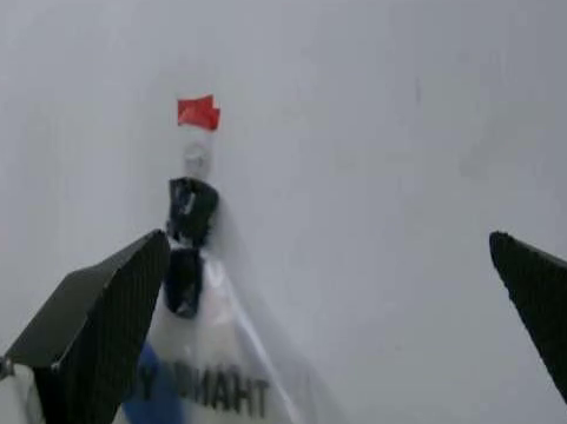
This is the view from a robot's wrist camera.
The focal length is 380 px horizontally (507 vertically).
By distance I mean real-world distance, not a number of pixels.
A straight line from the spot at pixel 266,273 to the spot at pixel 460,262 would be 20.7 centimeters long.
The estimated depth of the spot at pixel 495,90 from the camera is 38.3 centimeters.
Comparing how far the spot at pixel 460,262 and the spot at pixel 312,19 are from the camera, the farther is the spot at pixel 312,19.
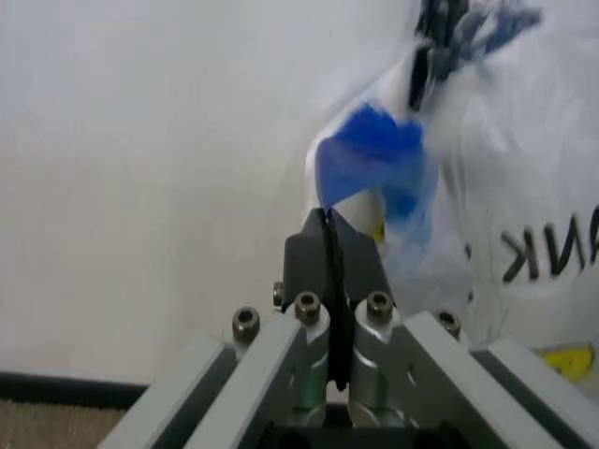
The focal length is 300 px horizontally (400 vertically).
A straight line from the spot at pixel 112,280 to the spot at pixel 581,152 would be 74.9 centimeters long.
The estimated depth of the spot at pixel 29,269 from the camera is 48.5 centimeters.
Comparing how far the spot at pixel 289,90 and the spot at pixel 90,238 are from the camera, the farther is the spot at pixel 90,238.
